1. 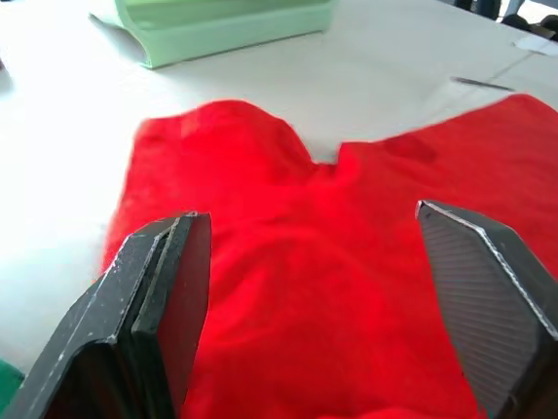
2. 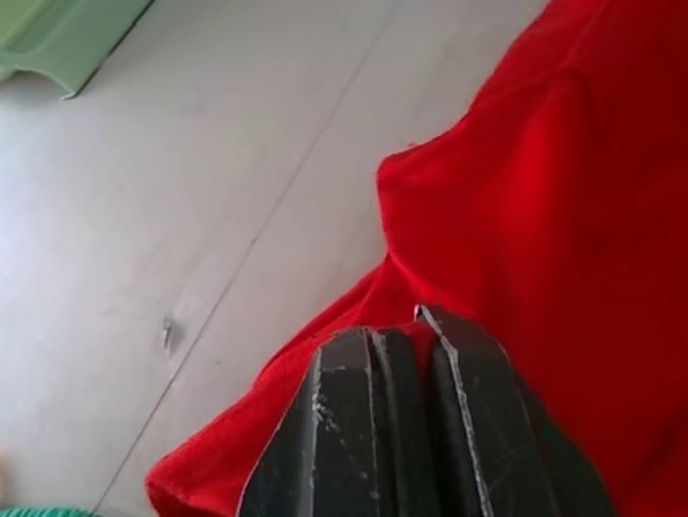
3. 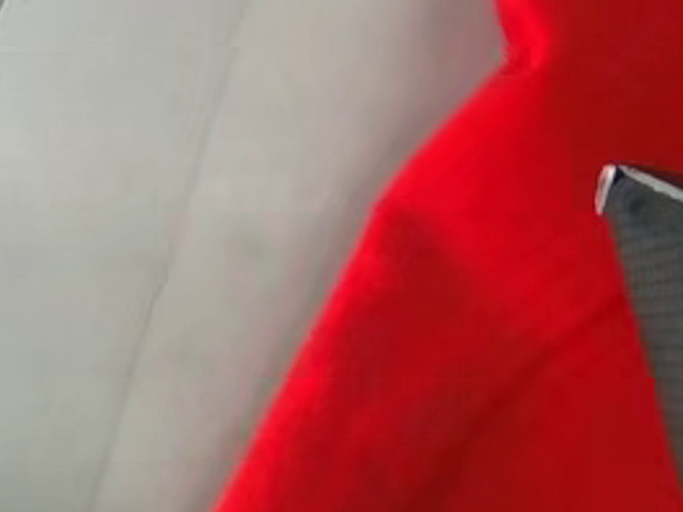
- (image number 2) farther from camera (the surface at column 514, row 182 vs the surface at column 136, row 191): The surface at column 136, row 191
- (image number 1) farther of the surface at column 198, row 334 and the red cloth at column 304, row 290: The red cloth at column 304, row 290
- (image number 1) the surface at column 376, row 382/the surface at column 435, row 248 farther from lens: The surface at column 376, row 382
